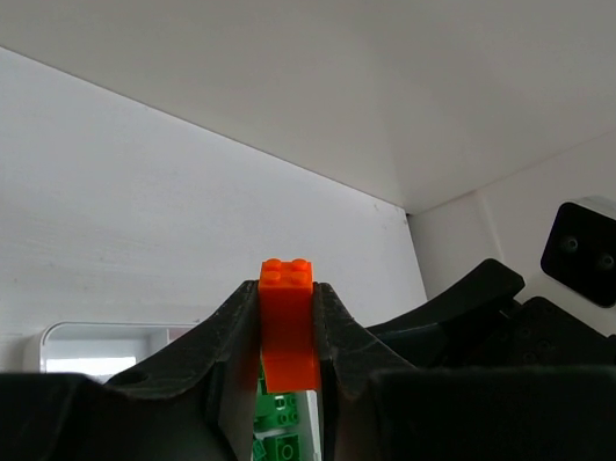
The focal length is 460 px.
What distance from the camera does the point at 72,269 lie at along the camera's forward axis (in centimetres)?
39.6

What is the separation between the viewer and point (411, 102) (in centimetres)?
60.2

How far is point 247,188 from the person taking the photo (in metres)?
0.61

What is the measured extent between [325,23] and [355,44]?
4.8 centimetres

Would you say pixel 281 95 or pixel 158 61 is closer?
pixel 158 61

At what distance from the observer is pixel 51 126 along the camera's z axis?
432mm

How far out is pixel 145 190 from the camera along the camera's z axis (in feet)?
1.59

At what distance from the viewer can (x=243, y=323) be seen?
0.11m

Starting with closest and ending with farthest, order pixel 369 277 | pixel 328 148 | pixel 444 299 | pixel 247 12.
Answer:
pixel 444 299 < pixel 247 12 < pixel 328 148 < pixel 369 277

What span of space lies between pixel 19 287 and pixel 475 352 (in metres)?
0.34

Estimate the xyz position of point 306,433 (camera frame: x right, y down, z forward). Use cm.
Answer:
(-0.1, 21.5, 47.3)

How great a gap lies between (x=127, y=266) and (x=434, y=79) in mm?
419

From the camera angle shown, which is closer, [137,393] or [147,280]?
[137,393]

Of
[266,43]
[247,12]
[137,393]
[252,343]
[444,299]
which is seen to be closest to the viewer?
[137,393]

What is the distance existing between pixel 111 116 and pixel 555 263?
0.45 m

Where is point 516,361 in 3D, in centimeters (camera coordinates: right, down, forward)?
(9.1, 5.8, 19.7)

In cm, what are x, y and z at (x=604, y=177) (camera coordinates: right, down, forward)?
(49.6, -8.8, 75.9)

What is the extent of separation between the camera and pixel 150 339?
417 mm

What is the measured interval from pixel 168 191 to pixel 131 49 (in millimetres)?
150

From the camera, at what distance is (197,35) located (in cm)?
44.6

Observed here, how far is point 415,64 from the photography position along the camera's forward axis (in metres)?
0.53

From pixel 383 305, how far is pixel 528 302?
545mm
